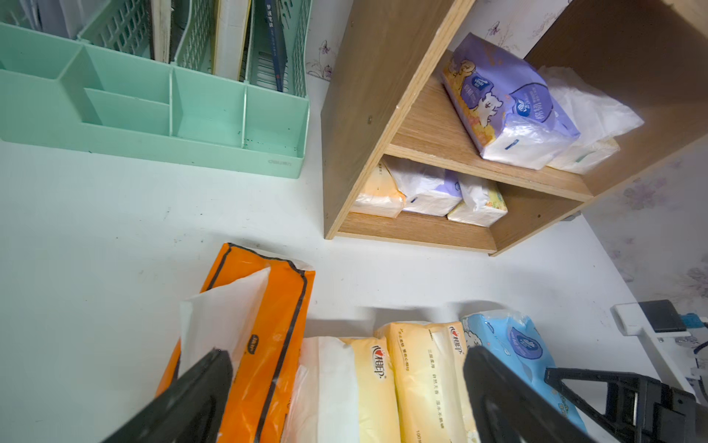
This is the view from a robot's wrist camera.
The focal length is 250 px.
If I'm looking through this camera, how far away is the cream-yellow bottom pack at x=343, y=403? 21 centimeters
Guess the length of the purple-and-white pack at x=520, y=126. 17 centimeters
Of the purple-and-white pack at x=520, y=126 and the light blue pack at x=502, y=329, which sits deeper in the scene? The light blue pack
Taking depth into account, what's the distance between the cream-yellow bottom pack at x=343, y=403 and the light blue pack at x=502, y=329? 24 centimeters
